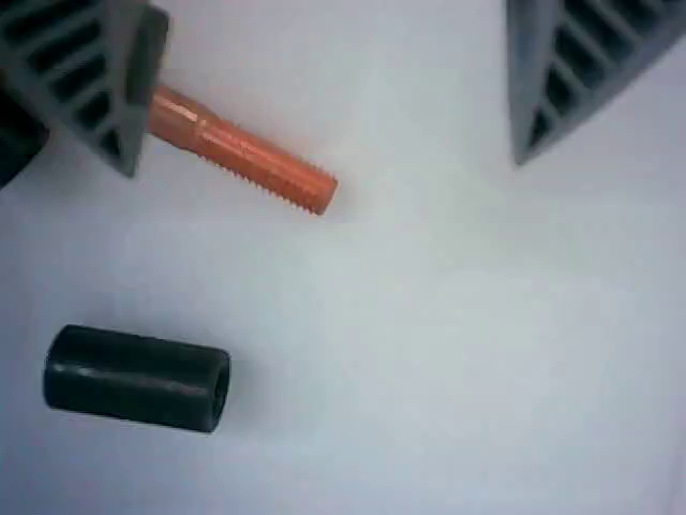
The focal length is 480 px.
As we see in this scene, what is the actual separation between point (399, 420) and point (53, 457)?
0.128 m

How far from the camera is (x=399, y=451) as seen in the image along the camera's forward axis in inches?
7.18

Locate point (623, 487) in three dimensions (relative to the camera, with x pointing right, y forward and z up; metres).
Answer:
(0.106, 0.183, -0.087)

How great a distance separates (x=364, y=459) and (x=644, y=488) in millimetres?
108

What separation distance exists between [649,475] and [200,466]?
0.556 feet

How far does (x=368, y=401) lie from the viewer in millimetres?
183

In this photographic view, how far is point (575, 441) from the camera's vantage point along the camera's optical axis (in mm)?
184

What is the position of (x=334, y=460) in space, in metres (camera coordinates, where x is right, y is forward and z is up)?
(-0.003, 0.182, -0.076)

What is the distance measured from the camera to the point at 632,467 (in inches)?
7.24

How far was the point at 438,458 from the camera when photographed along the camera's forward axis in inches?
7.18

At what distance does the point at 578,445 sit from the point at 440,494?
0.056m

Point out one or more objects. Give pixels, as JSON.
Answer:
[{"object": "bolt", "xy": [241, 150]}, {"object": "black sleeve", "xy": [137, 378]}]

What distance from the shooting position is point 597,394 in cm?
18.4

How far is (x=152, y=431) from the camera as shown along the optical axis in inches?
7.08

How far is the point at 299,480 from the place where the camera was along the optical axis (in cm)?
18.0
